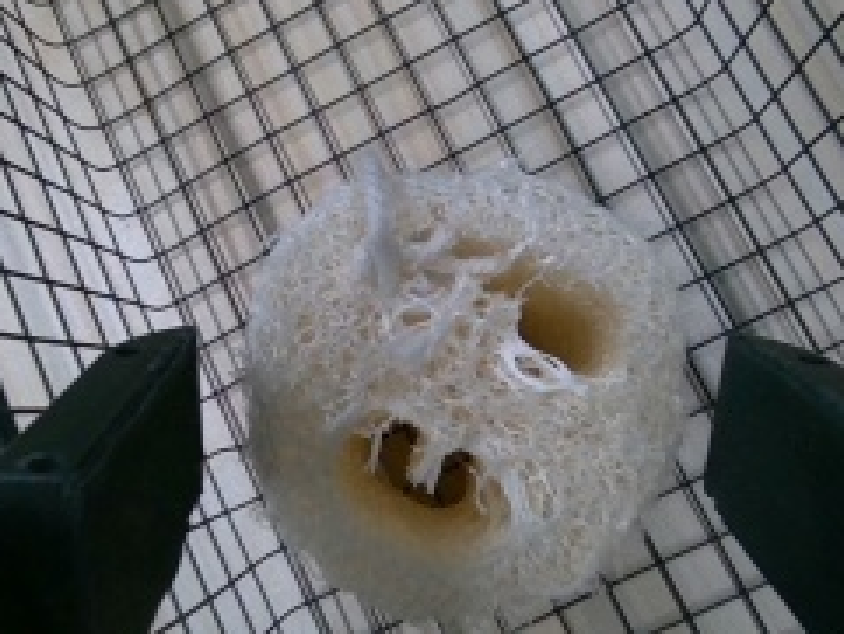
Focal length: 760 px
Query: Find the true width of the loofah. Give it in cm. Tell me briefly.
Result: It's about 5.4 cm across.
